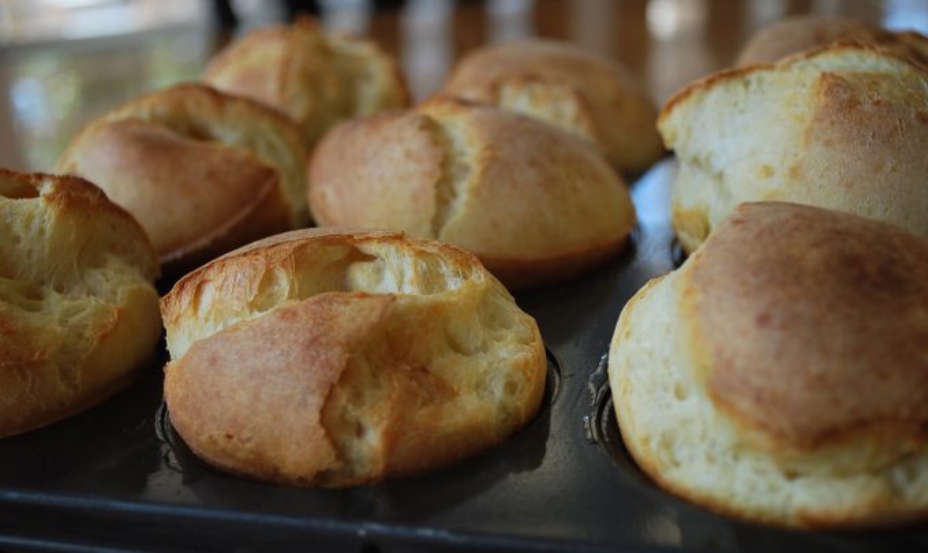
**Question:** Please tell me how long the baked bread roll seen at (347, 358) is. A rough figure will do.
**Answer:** About 8 cm.

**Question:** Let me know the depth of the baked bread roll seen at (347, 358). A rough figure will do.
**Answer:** About 29 cm.

